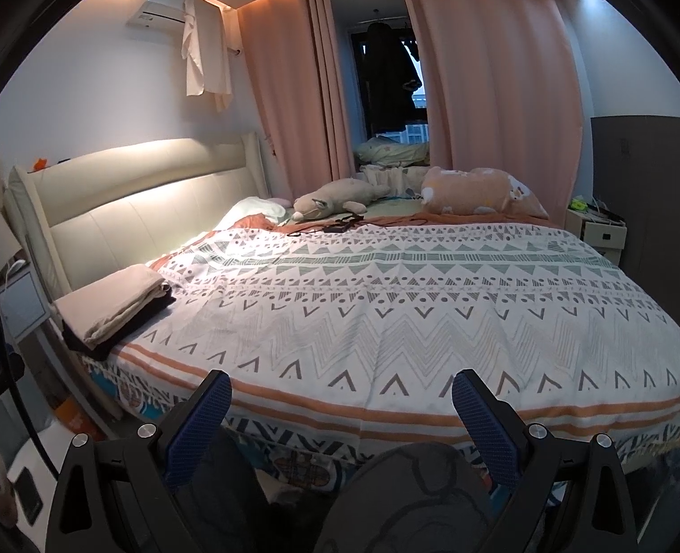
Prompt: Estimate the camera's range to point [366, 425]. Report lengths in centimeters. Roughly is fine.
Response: Around 31 centimeters.

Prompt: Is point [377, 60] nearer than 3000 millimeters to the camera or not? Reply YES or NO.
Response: YES.

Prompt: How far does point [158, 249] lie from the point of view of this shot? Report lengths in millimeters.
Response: Around 1095 millimeters.

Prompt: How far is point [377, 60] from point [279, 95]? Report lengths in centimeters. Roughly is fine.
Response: Around 81 centimeters.

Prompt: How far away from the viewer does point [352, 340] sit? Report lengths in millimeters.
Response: Around 415 millimeters.

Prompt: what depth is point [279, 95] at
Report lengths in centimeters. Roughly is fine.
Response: Around 171 centimeters.

